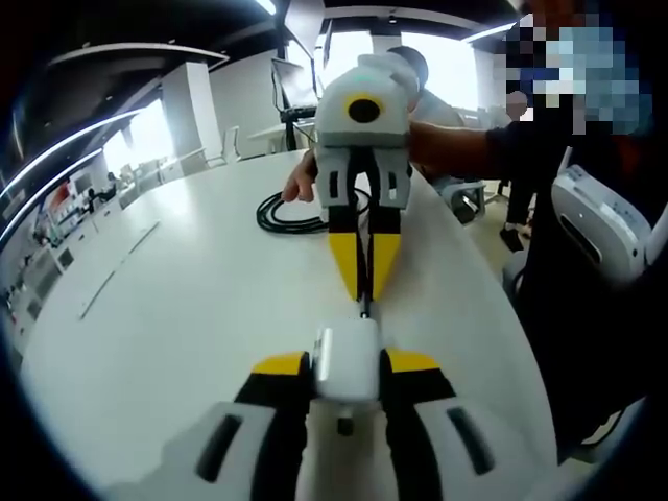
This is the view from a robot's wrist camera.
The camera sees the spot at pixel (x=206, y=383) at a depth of 11.9 centimeters.
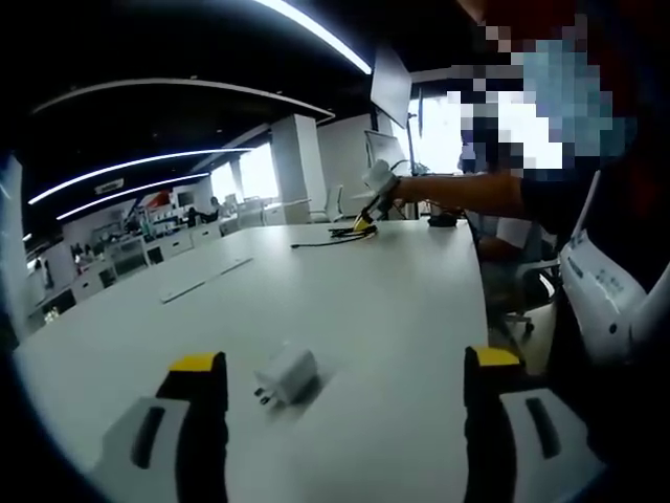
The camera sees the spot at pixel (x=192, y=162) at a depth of 514.7 centimeters.
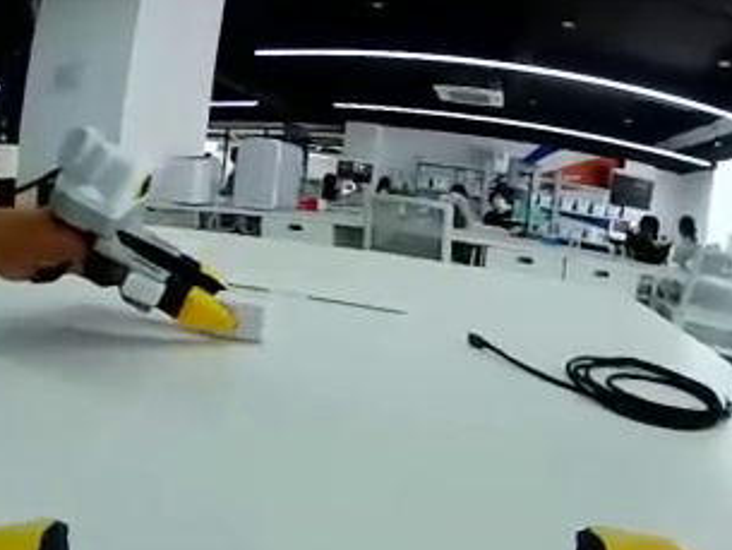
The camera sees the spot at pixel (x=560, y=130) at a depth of 571.7 centimeters.
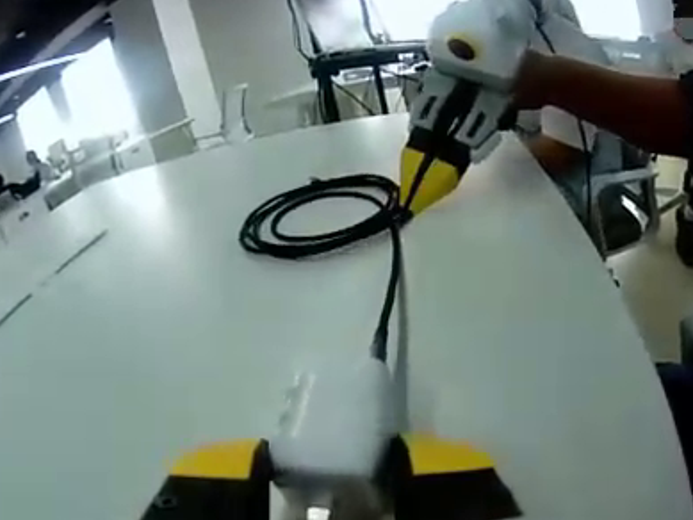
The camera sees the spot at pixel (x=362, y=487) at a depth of 9.4 centimeters.
